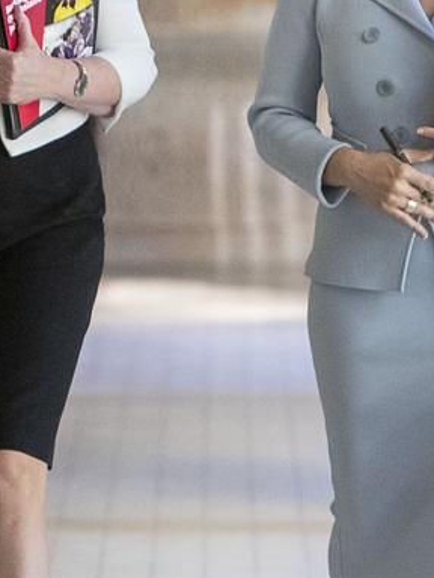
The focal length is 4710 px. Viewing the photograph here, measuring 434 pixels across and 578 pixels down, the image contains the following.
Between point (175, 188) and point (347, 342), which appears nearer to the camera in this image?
point (347, 342)

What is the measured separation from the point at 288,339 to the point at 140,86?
983 cm

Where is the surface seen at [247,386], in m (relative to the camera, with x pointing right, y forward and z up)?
(0.10, 15.37, -0.32)

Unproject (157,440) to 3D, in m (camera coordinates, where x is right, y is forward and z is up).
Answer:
(-0.17, 13.71, -0.44)

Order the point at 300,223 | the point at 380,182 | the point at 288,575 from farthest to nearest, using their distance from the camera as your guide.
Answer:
the point at 300,223 > the point at 288,575 > the point at 380,182

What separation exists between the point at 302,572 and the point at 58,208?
3.68 m

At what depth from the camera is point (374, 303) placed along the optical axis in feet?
23.5

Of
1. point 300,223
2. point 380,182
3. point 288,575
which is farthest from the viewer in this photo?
point 300,223

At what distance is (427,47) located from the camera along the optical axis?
7116 millimetres

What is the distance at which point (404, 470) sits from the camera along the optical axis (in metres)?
7.25

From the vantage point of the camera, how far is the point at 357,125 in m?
7.22

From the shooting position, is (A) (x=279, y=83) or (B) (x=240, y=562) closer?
(A) (x=279, y=83)

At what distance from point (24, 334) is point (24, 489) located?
0.77 feet

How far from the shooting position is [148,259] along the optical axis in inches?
810

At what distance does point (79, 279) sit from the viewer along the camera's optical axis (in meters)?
7.18

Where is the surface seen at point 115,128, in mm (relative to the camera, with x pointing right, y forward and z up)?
(-433, 20041, 683)

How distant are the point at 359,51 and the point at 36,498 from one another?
84cm

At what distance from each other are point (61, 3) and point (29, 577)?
33.9 inches

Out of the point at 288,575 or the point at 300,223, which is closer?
the point at 288,575

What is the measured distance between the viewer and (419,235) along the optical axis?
705 cm

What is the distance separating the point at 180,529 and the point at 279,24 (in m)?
4.38

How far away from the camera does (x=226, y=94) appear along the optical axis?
20.5m

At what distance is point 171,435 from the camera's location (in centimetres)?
1384
